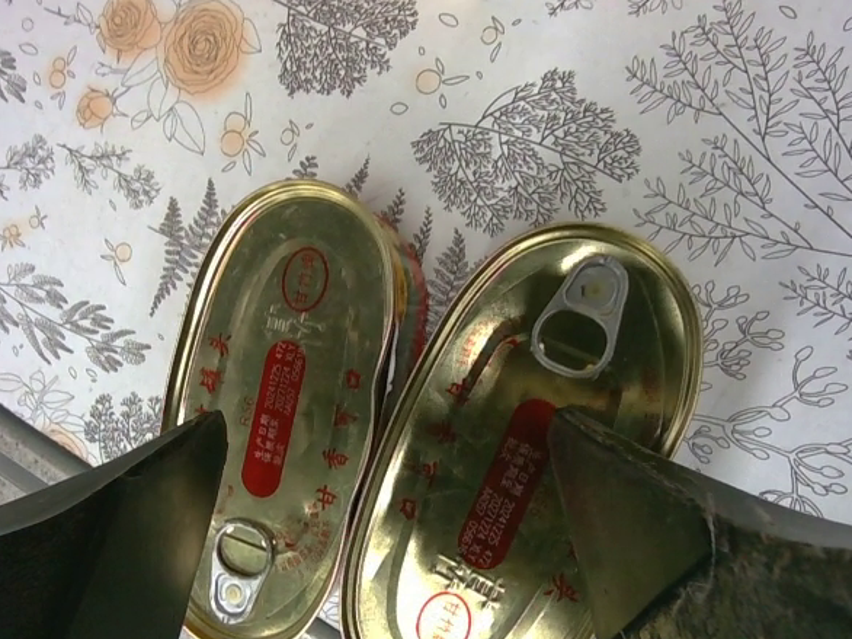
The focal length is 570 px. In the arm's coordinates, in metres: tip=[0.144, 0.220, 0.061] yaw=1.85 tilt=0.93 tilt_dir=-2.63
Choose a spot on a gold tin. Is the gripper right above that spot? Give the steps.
Gold tin: pixel (297, 306)
Going straight down, the gripper lands at: (401, 423)
Offset right in the image ≈ -0.034 m
Offset up in the image ≈ 0.034 m
Image right, in the arm's axes = (cos(yaw), sin(yaw)) = (cos(1.85), sin(1.85)) = (-0.276, 0.961)
Image up, in the arm's axes = (-sin(yaw), cos(yaw)) = (-0.961, -0.276)
Move = offset right × image right + offset up × image up = -0.034 × (-0.276, 0.961) + 0.034 × (-0.961, -0.276) = (-0.023, -0.042) m
Target = tip + move = (0.144, 0.220) + (-0.023, -0.042) = (0.121, 0.178) m
Distance to move = √((-0.023)² + (-0.042)²) = 0.048 m
Lined up (within 0.02 m)? 0.048 ≥ 0.02, so no
